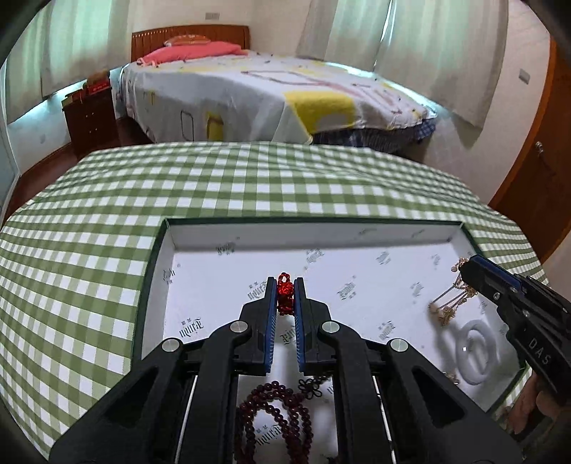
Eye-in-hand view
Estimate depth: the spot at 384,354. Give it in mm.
Close to 63 millimetres.
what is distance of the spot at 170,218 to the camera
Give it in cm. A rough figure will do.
Depth: 16 centimetres.
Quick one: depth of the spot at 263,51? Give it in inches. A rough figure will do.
74 inches from the camera.
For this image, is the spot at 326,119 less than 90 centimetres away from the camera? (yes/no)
Yes
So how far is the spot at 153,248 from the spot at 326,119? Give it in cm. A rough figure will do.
I get 42 centimetres.
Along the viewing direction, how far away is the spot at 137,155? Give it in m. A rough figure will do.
The spot at 137,155 sits about 0.32 metres away.
